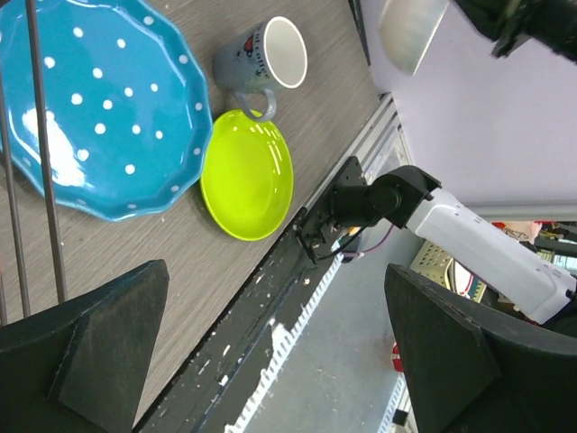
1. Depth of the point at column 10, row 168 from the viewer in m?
0.228
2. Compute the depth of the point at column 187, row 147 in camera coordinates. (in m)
0.391
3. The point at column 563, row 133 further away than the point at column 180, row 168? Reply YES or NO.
YES
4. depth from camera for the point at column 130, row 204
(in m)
0.339
